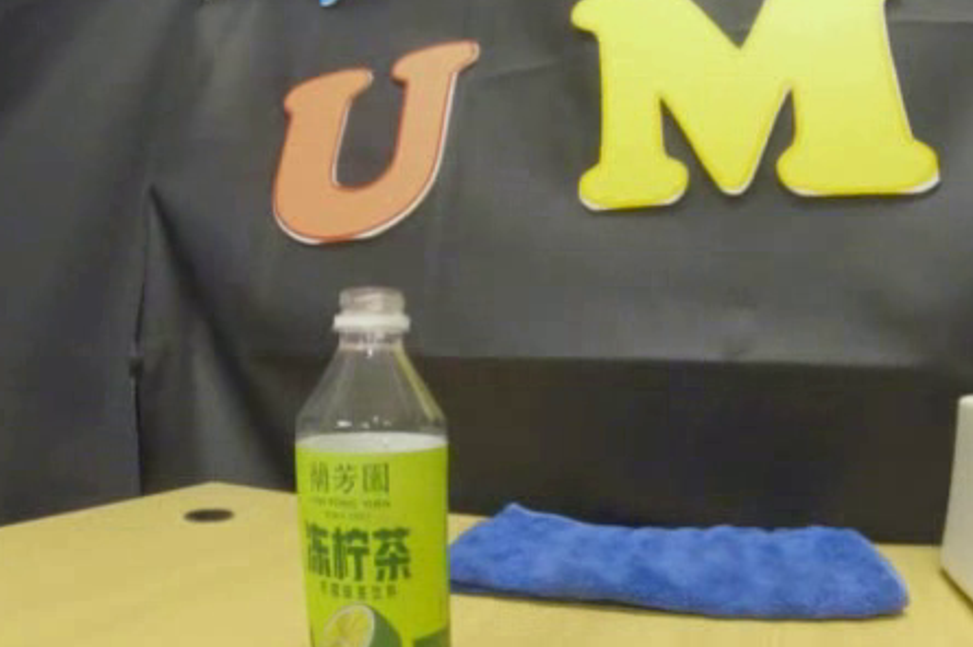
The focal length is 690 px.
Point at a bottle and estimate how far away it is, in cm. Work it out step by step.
Location: (368, 422)
Endpoints: (299, 525), (446, 520)
Span in the image = sqrt((446 - 299)^2 + (525 - 520)^2) = 147 px
Physical span ≈ 5.4 cm
Depth = focal length * physical span / span in the image = 690 * 5.4 / 147 = 25.3 cm
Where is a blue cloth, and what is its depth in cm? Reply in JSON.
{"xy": [534, 554], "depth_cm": 51.9}
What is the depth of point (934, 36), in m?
0.47
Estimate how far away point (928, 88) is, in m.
0.49
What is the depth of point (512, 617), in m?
0.43
